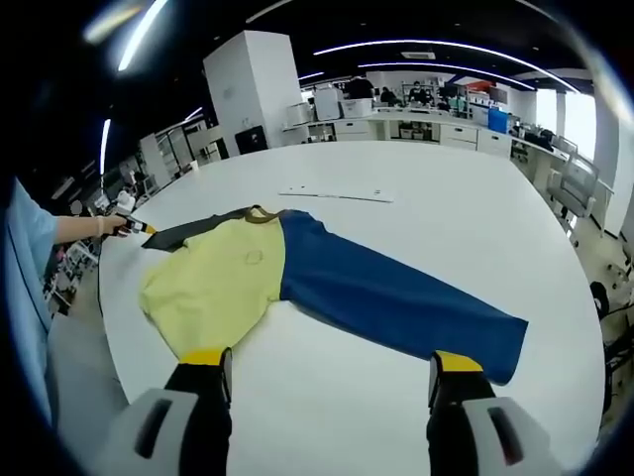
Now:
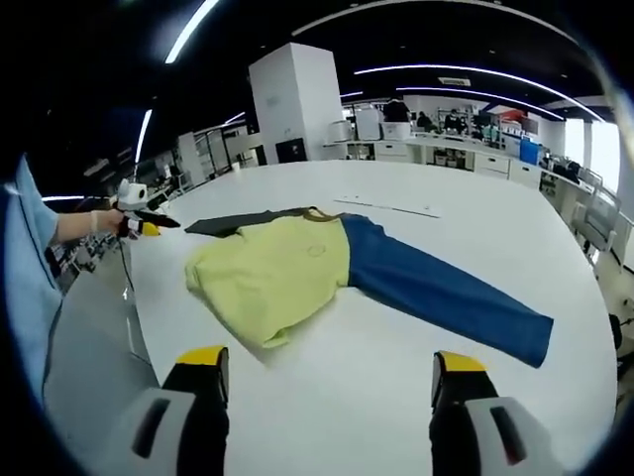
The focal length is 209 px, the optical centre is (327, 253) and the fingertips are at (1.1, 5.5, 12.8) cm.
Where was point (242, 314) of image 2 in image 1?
[183, 341]
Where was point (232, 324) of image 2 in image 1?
[176, 352]
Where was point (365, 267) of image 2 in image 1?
[299, 276]
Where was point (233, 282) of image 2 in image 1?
[175, 305]
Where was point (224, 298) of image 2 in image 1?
[167, 326]
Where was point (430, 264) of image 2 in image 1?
[376, 264]
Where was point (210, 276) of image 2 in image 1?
[156, 301]
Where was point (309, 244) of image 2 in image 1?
[247, 251]
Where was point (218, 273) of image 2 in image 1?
[163, 297]
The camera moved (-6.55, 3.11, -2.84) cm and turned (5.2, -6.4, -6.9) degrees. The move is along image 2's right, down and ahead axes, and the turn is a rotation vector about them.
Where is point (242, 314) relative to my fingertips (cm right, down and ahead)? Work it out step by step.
Same point in image 1: (183, 341)
Lens distortion: too large to triangulate
Depth ≈ 25.3 cm
Right of the camera ≈ -11.2 cm
Down from the camera ≈ 8.1 cm
Offset = (right, down, depth) - fingertips = (-11.2, 8.1, 25.3) - (1.1, 5.5, 12.8) = (-12.3, 2.6, 12.5) cm
Between the fingers? no
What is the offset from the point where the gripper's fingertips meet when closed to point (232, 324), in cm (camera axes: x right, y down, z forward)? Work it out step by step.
Same point in image 1: (176, 352)
Lens distortion: too large to triangulate
Depth ≈ 24.1 cm
Right of the camera ≈ -12.3 cm
Down from the camera ≈ 9.2 cm
Offset = (right, down, depth) - fingertips = (-12.3, 9.2, 24.1) - (1.1, 5.5, 12.8) = (-13.4, 3.7, 11.3) cm
Between the fingers? no
